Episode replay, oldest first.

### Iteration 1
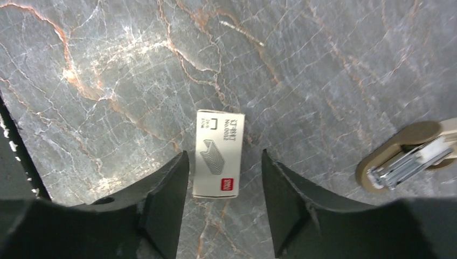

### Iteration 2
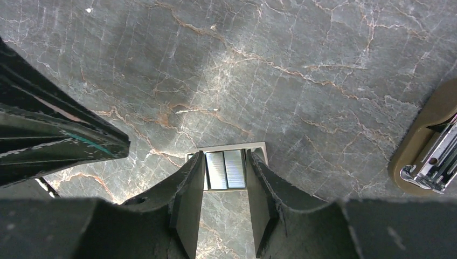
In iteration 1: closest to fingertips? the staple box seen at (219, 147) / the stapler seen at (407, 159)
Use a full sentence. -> Checking the staple box seen at (219, 147) against the stapler seen at (407, 159), the one nearer my gripper is the staple box.
